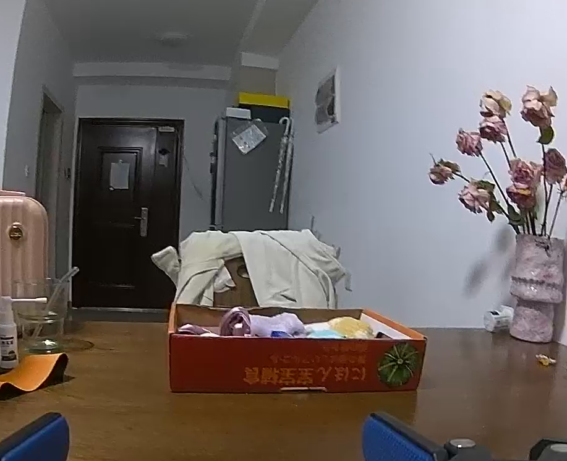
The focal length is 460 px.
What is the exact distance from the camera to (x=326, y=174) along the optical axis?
2.731m

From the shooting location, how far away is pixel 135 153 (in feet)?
15.908

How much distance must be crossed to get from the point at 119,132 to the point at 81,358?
464.4cm

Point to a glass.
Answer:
(42,317)

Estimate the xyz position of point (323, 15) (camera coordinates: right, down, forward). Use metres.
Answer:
(0.296, -1.423, 2.815)

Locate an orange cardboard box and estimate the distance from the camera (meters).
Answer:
[296, 369], 0.528 meters

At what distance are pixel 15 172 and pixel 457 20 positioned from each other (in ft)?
9.226

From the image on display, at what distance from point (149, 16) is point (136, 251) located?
8.267 feet

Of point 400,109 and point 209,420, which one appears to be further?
point 400,109

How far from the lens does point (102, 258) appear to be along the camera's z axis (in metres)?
4.748

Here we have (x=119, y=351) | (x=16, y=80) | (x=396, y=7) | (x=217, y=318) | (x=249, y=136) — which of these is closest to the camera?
(x=119, y=351)

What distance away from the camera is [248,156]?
3399 millimetres

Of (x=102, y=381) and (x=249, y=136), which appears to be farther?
(x=249, y=136)

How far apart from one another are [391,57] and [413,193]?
637mm

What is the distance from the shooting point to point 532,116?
0.770 m

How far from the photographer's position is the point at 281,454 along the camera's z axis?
0.368m

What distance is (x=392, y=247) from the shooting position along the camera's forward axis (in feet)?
6.127

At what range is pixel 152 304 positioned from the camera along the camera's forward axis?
4.836m

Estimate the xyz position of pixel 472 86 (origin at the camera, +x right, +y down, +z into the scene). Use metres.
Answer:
(0.610, -0.472, 1.351)

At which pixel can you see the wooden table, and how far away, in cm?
[219, 434], 39.9 cm
